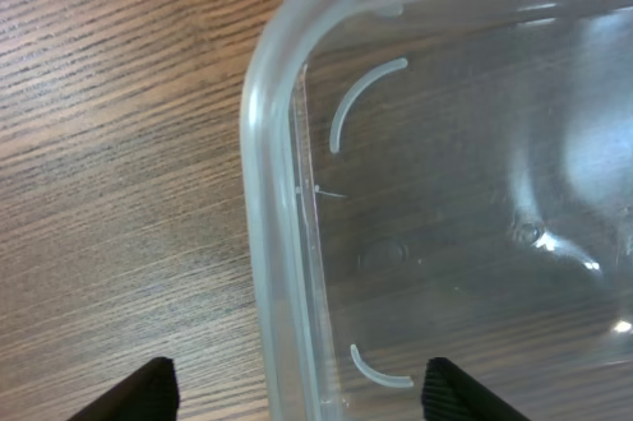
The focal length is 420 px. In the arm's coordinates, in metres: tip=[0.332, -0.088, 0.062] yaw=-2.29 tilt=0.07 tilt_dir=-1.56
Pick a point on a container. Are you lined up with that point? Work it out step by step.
Container: pixel (477, 132)
Where the gripper would land: (293, 241)
Gap right in the picture ≈ 0.068 m
Gap up in the picture ≈ 0.042 m
Picture right, in the arm's axes = (cos(yaw), sin(yaw)) = (cos(-2.29), sin(-2.29)) = (-0.659, -0.752)
Picture up, in the arm's axes = (-sin(yaw), cos(yaw)) = (0.752, -0.659)
Move = gap right * picture right + gap up * picture up = 0.068 * (-0.659, -0.752) + 0.042 * (0.752, -0.659) = (-0.013, -0.079) m
Goal = tip + move = (0.332, -0.088) + (-0.013, -0.079) = (0.319, -0.167) m
Length of the move = sqrt((-0.013)^2 + (-0.079)^2) = 0.080 m
Lined up (within 0.02 m)? 0.080 >= 0.02, so no
